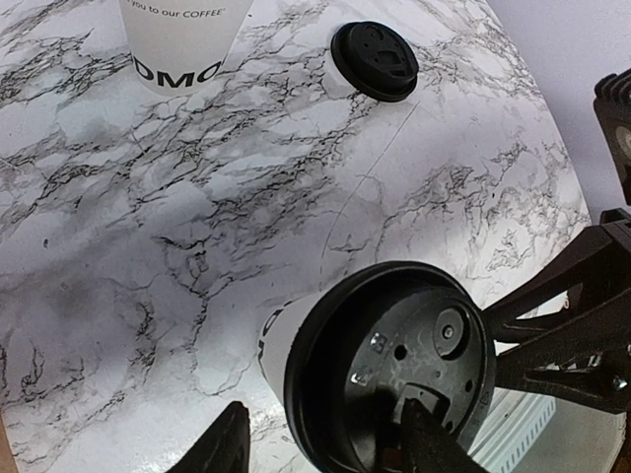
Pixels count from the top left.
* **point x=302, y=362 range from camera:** 4 inches
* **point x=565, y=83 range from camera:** 17 inches
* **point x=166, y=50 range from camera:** 6 inches
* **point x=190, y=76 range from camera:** 7 inches
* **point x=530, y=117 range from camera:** 16 inches
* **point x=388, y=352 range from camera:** 4 inches
